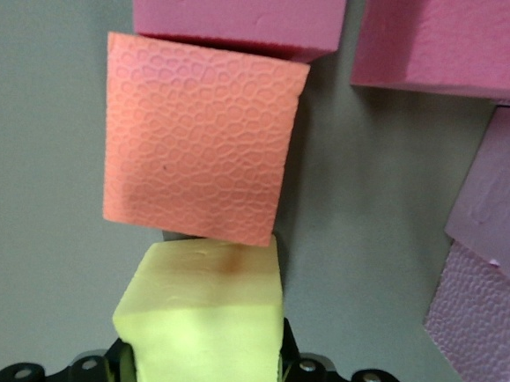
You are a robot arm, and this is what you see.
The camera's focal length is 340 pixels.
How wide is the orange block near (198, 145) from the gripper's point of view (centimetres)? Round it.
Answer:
Approximately 6 cm.
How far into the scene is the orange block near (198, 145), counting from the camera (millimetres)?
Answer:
It's about 107 mm away.
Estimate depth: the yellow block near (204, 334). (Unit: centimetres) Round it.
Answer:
That's 12 cm.
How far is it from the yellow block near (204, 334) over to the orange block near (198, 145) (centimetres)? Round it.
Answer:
About 7 cm.
